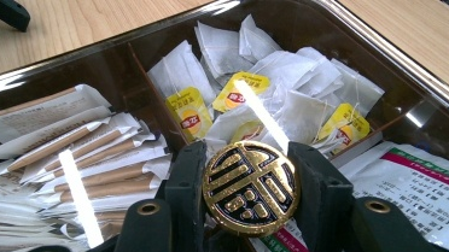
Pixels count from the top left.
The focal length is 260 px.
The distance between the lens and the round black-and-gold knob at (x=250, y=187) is 8.9 centimeters.
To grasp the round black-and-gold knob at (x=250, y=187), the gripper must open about 3.3 centimeters.
